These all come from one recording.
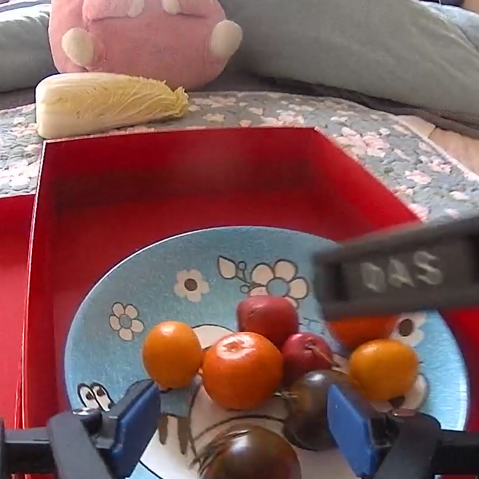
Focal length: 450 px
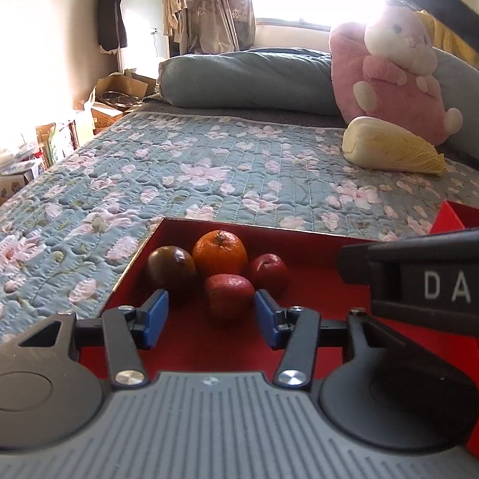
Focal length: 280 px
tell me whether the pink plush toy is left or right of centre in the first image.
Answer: left
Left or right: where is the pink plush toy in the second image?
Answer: right
